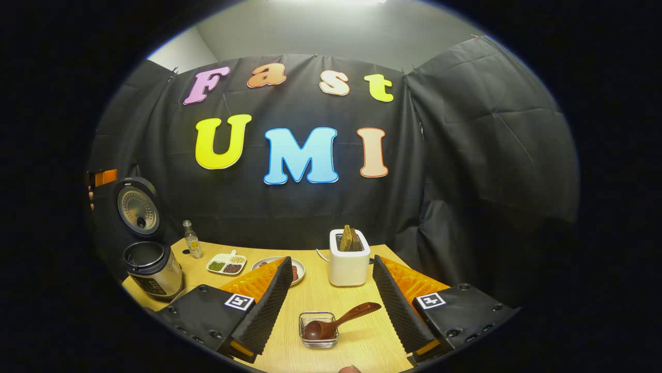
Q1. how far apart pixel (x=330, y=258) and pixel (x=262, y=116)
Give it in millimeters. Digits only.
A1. 799

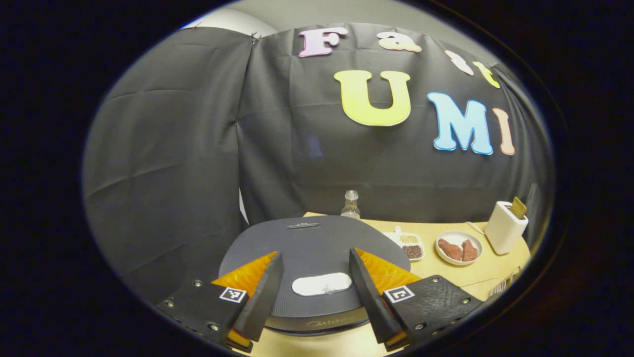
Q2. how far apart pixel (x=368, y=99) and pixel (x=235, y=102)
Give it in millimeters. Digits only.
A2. 687

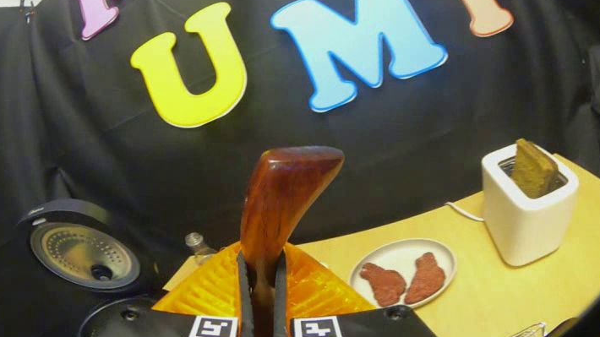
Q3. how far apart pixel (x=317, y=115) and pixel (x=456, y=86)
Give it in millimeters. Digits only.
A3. 372

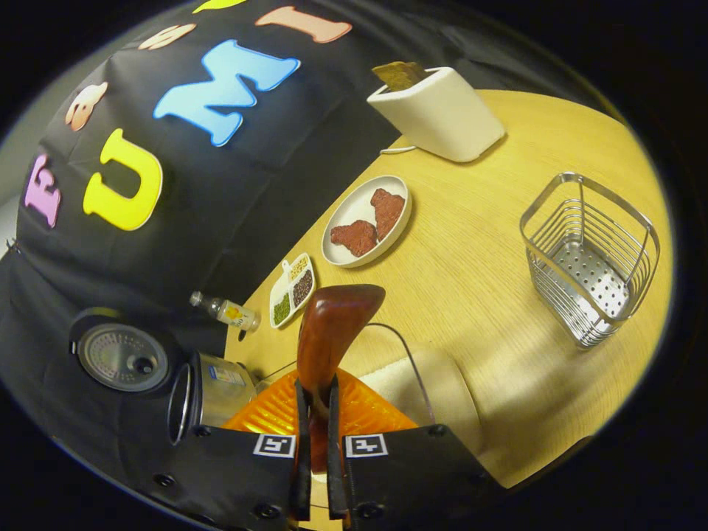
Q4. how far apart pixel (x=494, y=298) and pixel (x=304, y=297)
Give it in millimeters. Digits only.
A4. 342

